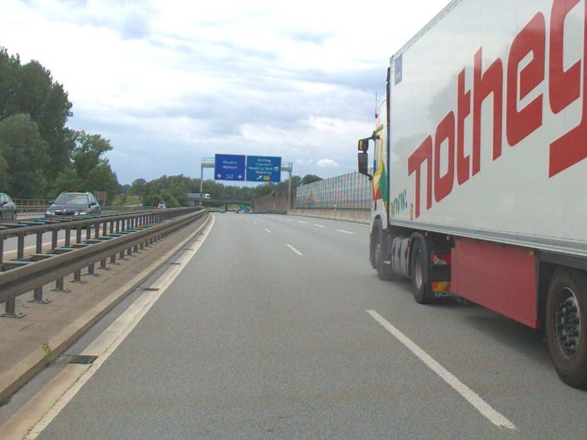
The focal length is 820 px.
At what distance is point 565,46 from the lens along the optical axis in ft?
22.6

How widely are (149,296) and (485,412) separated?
27.3 ft

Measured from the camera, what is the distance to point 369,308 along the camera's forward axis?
12205 mm

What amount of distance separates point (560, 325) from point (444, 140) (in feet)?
13.8

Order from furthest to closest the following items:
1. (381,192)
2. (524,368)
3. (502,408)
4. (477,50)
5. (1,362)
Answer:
(381,192), (477,50), (524,368), (1,362), (502,408)

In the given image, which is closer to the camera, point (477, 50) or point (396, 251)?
point (477, 50)

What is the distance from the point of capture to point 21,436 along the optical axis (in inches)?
216

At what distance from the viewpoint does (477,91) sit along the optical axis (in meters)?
9.43

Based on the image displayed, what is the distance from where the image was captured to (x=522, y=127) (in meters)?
8.06

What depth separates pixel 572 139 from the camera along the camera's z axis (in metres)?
6.84

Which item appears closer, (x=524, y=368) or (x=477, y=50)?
(x=524, y=368)

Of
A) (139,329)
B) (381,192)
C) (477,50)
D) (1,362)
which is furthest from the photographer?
(381,192)

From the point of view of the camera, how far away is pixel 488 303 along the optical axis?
943 centimetres

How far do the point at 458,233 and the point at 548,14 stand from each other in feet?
11.6

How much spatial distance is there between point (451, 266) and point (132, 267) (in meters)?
8.62

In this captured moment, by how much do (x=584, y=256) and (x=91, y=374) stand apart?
14.3 feet

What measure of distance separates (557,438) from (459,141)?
205 inches

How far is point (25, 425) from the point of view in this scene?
18.7 feet

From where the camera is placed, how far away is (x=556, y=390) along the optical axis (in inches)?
274

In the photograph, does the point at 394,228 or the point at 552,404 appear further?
the point at 394,228

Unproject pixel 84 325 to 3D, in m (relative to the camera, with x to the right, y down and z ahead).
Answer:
(-2.49, 1.19, 9.74)

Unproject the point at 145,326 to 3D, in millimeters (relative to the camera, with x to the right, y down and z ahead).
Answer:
(-1878, 1279, 10388)

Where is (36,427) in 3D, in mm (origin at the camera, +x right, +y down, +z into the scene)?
(-1781, 1372, 5678)
